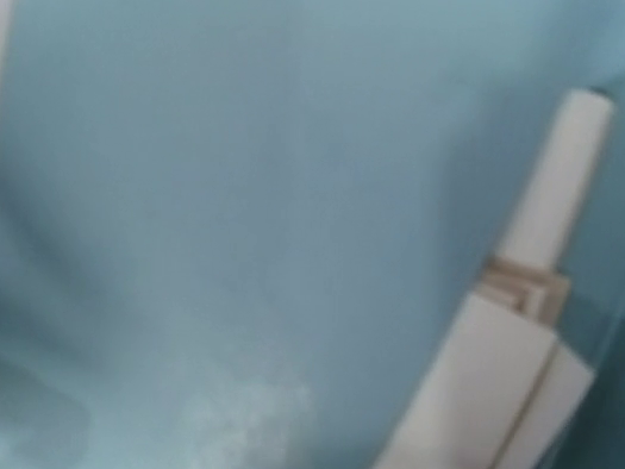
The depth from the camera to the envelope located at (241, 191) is 92 mm.
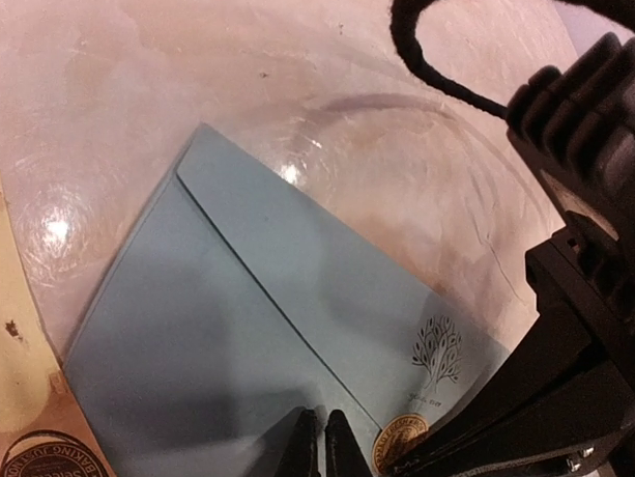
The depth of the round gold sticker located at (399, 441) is 114 mm.
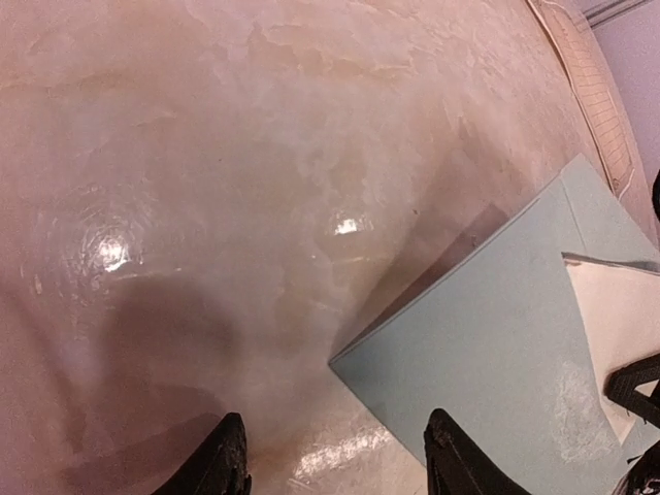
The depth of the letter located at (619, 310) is 133 mm.
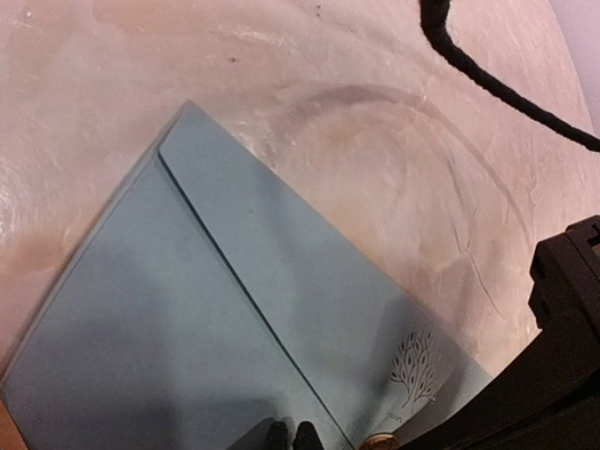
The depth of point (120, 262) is 79 mm.
